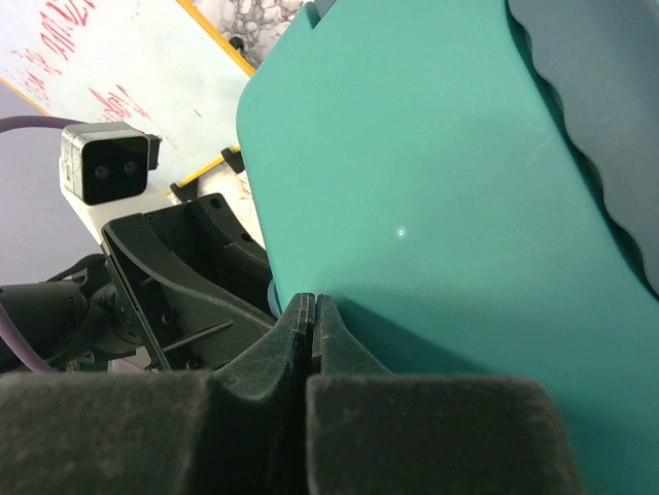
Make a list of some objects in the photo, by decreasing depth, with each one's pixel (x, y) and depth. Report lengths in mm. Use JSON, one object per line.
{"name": "whiteboard", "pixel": [159, 67], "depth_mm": 386}
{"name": "gray wavy-edged plastic object", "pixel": [600, 58], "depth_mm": 86}

